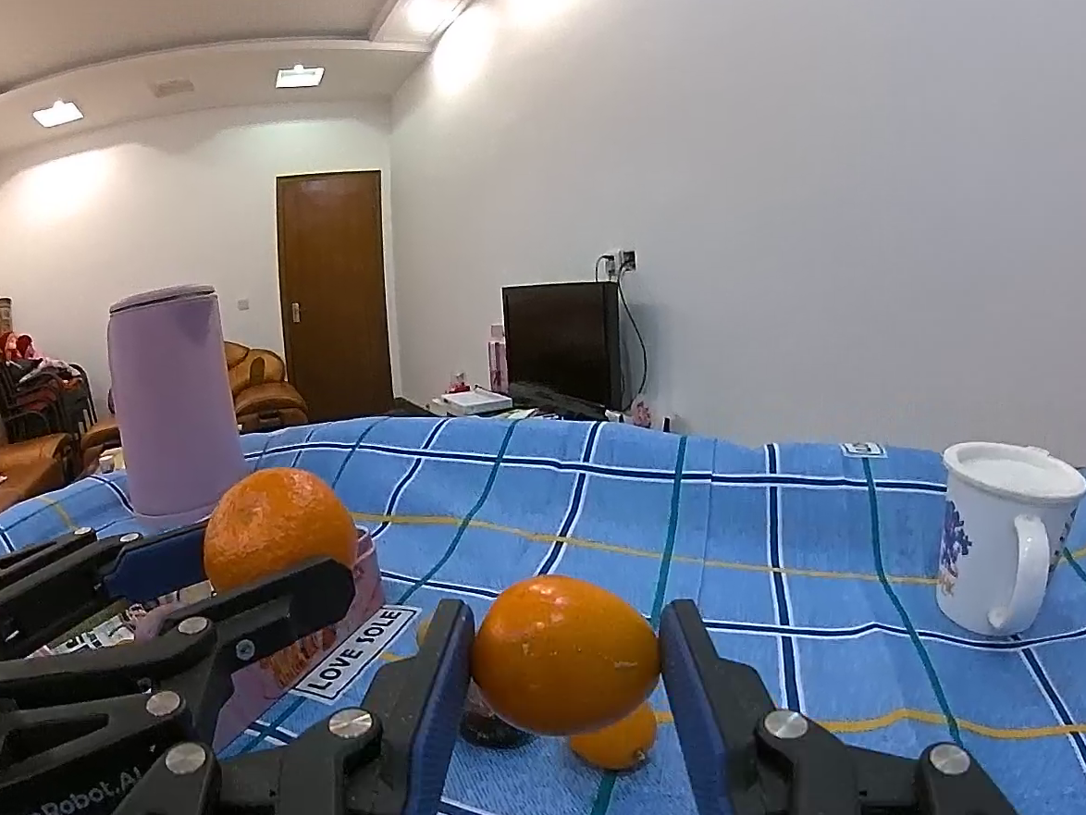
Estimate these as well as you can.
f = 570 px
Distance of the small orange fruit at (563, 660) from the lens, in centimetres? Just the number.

11

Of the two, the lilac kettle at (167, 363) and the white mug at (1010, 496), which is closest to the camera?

white mug

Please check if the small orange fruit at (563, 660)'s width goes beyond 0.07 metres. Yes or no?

no

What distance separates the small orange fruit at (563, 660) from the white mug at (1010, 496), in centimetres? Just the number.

27

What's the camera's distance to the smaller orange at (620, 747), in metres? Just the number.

0.20

